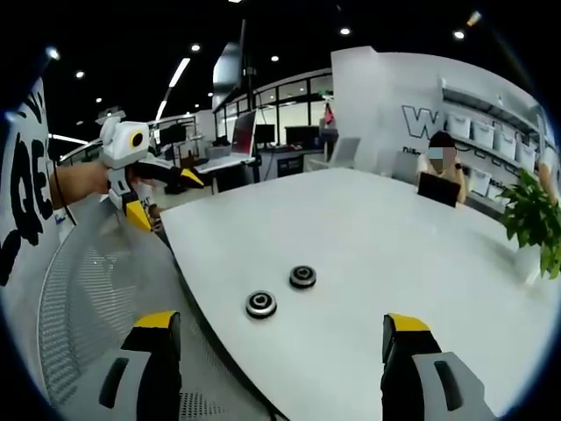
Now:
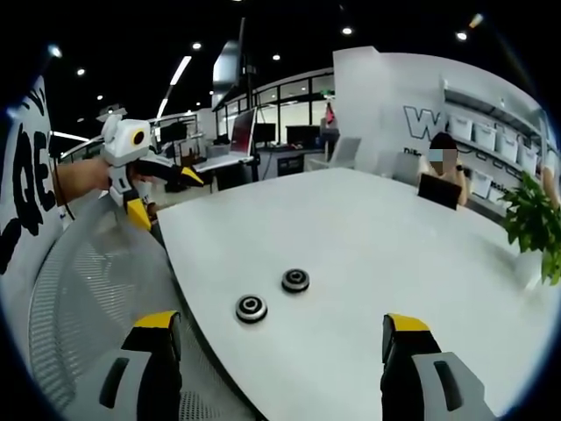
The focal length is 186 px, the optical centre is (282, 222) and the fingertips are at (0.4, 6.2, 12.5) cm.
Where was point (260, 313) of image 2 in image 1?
[270, 309]
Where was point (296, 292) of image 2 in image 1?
[304, 288]
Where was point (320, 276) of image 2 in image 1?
[325, 273]
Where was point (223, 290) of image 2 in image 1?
[231, 288]
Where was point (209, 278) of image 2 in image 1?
[217, 277]
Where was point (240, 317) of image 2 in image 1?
[250, 312]
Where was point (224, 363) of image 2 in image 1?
[237, 360]
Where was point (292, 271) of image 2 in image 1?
[299, 268]
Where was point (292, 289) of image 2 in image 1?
[300, 285]
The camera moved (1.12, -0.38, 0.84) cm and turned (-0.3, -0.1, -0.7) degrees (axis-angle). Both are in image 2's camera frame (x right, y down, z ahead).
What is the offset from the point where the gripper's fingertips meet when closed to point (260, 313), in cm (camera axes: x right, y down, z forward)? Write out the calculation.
Same point in image 1: (270, 309)
Lens distortion: small
Without the rotation = (270, 309) rotated by (0.3, 0.1, 0.7) degrees = (269, 308)
Parallax in x = 269 - 260 = 9 px, too small to triangulate
Depth by eye ≈ 21.8 cm
Right of the camera ≈ -2.8 cm
Down from the camera ≈ 11.7 cm
From the fingertips = (right, down, depth) - fingertips = (-2.8, 11.7, 21.8) - (0.4, 6.2, 12.5) = (-3.2, 5.5, 9.3) cm
Between the fingers? no
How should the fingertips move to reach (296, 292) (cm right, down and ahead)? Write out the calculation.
Same point in image 1: (304, 288)
Lens distortion: small
Without the rotation = (304, 288) rotated by (0.3, 0.1, 0.7) degrees = (303, 287)
Parallax in x = 303 - 296 = 7 px, too small to triangulate
Depth by eye ≈ 26.3 cm
Right of the camera ≈ 2.1 cm
Down from the camera ≈ 10.4 cm
From the fingertips = (right, down, depth) - fingertips = (2.1, 10.4, 26.3) - (0.4, 6.2, 12.5) = (1.7, 4.2, 13.8) cm
Between the fingers? no
